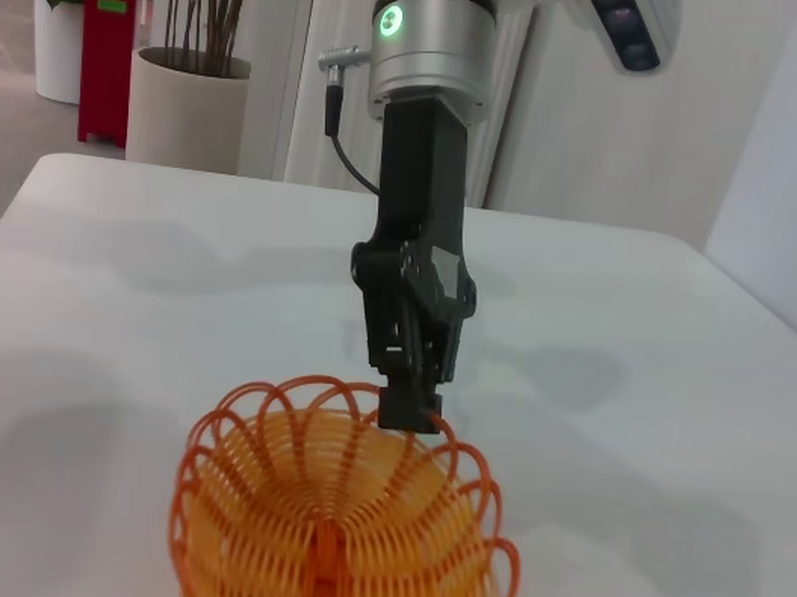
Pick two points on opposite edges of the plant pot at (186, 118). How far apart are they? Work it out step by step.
Physical size ≈ 27.9 cm
Edges: (130, 102), (244, 117)
Apparent size = √((244 - 130)² + (117 - 102)²) = 115 px
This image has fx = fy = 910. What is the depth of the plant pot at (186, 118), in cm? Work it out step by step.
Distance from the camera = focal length · physical size / apparent size = 910 · 27.9 / 115 = 220.8 cm
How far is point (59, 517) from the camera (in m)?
0.375
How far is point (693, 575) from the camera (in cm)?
40.9
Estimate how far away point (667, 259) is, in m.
0.811
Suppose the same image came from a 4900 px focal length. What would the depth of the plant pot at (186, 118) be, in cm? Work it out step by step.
Distance from the camera = focal length · physical size / apparent size = 4900 · 27.9 / 115 = 1188.8 cm
